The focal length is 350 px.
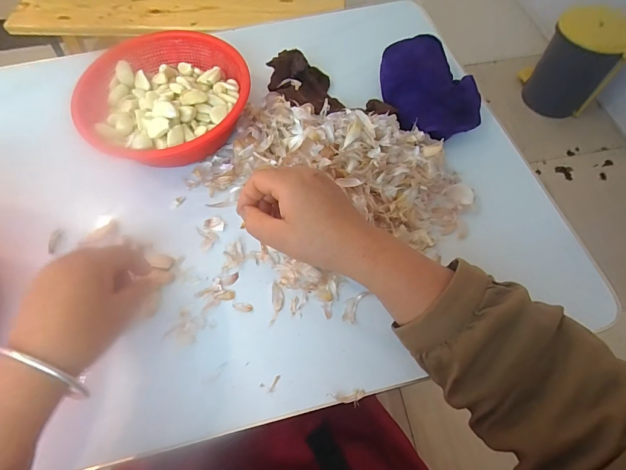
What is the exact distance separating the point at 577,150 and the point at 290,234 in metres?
1.43

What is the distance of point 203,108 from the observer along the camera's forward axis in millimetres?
425

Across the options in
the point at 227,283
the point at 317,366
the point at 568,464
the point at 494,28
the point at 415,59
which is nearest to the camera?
the point at 568,464

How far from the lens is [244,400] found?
32.7 centimetres

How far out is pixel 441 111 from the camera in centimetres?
42.2

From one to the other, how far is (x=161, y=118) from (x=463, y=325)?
372 mm

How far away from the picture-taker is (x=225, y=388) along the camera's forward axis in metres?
0.33

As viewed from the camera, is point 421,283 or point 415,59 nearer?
point 421,283

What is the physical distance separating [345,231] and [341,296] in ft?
0.37

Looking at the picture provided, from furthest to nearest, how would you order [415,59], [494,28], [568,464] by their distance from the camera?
[494,28]
[415,59]
[568,464]

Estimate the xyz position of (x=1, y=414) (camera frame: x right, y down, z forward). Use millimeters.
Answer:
(-186, 107, 209)

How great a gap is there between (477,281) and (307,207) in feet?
0.49

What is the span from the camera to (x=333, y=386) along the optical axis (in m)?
0.33

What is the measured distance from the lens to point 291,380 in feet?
1.10

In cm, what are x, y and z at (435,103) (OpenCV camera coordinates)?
(14.9, -16.0, 42.6)

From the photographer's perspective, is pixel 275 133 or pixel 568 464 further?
pixel 275 133

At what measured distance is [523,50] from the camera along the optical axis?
133.5 centimetres

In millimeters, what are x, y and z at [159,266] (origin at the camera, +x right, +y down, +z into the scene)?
(-168, 34, 382)

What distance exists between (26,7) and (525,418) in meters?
1.60

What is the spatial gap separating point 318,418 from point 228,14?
1.13 meters

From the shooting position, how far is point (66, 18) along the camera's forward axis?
1.10 meters

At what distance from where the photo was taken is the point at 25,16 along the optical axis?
1.09 metres
